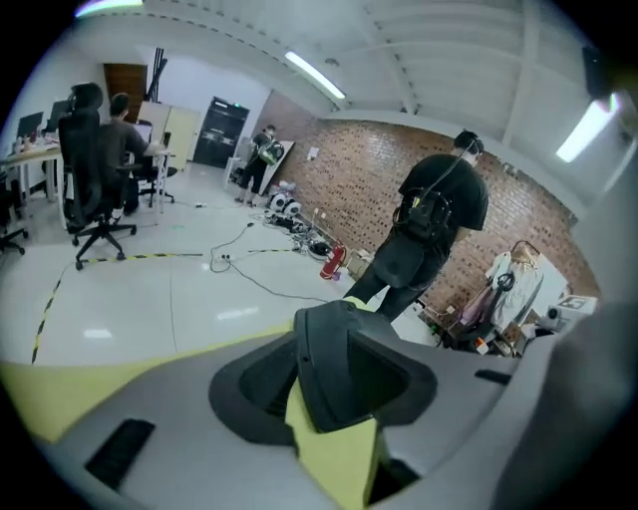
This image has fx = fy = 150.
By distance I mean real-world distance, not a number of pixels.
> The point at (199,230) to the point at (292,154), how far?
Measured in 3D, the distance from the point at (199,230) to the point at (292,154) is 3.42m.
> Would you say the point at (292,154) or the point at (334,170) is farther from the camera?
Depth comparison of the point at (292,154) and the point at (334,170): the farther is the point at (292,154).
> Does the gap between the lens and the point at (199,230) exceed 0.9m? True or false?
true
